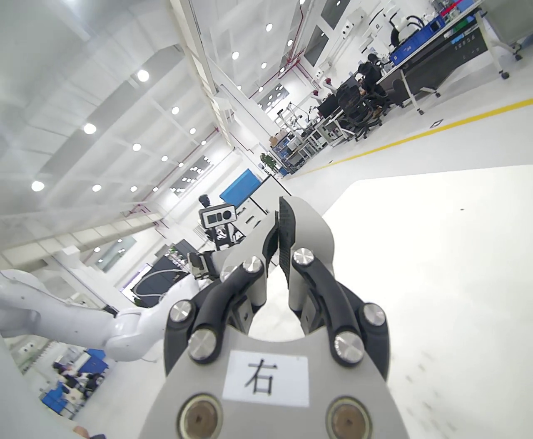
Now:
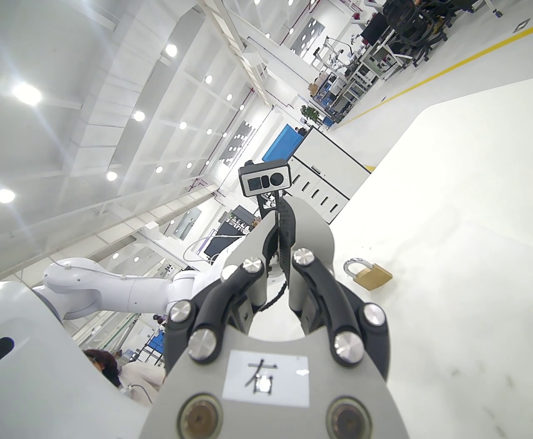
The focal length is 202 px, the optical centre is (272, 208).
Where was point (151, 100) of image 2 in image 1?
[108, 116]
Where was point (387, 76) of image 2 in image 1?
[334, 144]
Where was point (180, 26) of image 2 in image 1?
[157, 57]
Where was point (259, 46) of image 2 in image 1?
[230, 94]
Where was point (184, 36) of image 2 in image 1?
[159, 67]
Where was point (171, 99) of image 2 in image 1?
[131, 119]
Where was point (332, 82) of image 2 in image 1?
[290, 139]
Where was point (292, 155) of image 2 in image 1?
[249, 197]
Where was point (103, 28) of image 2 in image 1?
[78, 38]
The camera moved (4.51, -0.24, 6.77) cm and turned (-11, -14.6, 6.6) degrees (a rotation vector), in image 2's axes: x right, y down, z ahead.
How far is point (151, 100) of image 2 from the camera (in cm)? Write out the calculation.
In image 1: (108, 116)
Lens distortion: too large to triangulate
Depth ≈ 368.1 cm
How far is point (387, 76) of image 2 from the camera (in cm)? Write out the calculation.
In image 1: (334, 144)
Lens distortion: small
Corrected for the turn = (334, 144) rotated by (11, 14.6, -6.6) degrees = (394, 74)
Shift in x = 394 - 387 = 7 px, too small to triangulate
Depth ≈ 423.7 cm
